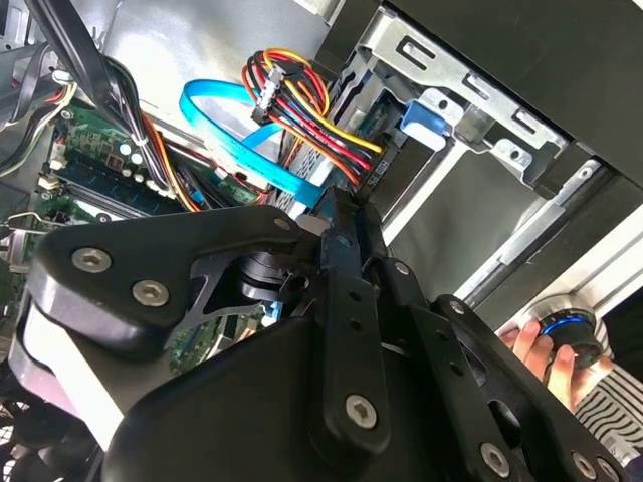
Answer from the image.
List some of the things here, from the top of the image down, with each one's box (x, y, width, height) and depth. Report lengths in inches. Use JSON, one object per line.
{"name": "blue flat cable", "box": [180, 80, 143, 127], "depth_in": 6.0}
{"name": "green circuit board", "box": [65, 106, 63, 55], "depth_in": 11.1}
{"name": "green circuit board", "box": [217, 176, 40, 29], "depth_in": 10.2}
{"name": "green circuit board", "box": [36, 194, 60, 30], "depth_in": 12.3}

